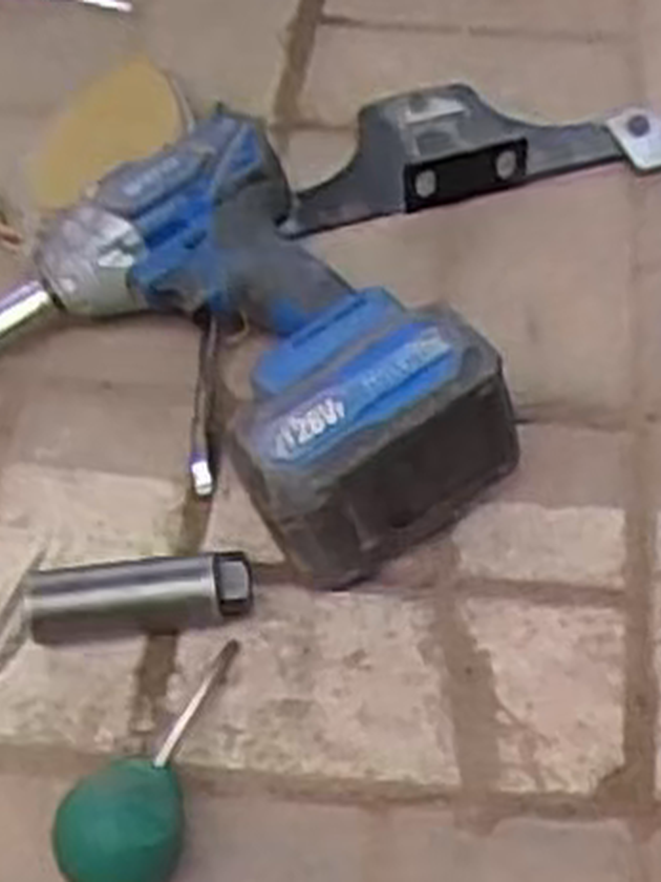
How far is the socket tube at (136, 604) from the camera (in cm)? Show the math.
Opposite edges: (21, 609), (253, 586)
True span ≈ 9.6 cm
Span in pixels = √((253 - 21)² + (609 - 586)²) = 233 px
Focal length ≈ 1450 px
Depth = focal length × true span / span in pixels = 1450 × 9.6 / 233 = 59.7 cm
